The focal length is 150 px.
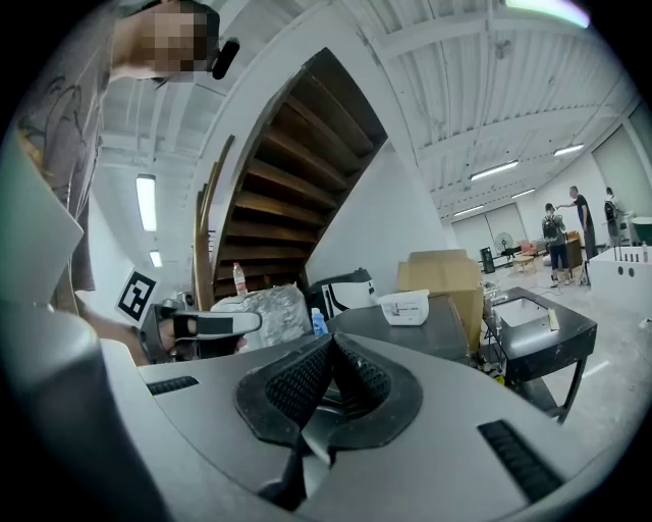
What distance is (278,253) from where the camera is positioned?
5.965ft

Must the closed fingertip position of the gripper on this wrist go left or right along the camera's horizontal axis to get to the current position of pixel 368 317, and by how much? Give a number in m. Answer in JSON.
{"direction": "right", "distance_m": 0.173}

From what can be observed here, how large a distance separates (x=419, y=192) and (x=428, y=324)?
1730 millimetres

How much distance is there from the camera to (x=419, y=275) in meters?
0.977

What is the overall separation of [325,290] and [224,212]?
1.104 metres

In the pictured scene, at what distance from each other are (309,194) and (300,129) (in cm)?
59.6

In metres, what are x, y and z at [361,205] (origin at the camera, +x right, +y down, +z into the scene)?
(0.357, -0.666, 1.780)

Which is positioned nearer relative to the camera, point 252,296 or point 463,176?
point 252,296

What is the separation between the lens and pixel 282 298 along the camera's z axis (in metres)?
0.952

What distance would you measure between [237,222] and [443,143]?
290.3 cm

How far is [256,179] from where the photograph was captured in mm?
1055

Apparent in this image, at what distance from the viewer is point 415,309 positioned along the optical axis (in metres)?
0.410

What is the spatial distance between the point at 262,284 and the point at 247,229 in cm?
84.0

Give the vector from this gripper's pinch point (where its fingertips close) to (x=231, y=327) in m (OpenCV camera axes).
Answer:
(-0.109, 0.025, 0.046)

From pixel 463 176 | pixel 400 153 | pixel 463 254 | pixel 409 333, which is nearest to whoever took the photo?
pixel 409 333

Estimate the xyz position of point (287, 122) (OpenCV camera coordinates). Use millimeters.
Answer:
(-327, -1030, 900)

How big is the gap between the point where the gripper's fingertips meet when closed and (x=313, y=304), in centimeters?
146.3

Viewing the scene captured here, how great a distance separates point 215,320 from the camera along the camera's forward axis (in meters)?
0.144

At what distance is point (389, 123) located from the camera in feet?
3.858

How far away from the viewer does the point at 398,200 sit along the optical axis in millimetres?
1600

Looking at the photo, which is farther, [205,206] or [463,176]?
[463,176]

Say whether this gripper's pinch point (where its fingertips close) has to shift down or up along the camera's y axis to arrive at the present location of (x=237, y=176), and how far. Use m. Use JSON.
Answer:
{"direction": "up", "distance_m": 0.646}

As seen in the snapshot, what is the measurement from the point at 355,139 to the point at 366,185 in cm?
54.6

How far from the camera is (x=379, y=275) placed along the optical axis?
171.6 centimetres

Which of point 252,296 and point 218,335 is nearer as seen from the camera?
point 218,335

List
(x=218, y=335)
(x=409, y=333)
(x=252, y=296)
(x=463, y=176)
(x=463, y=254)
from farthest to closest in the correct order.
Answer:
1. (x=463, y=176)
2. (x=463, y=254)
3. (x=252, y=296)
4. (x=409, y=333)
5. (x=218, y=335)

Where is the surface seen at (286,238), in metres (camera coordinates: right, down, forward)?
(-0.501, -0.253, 1.675)
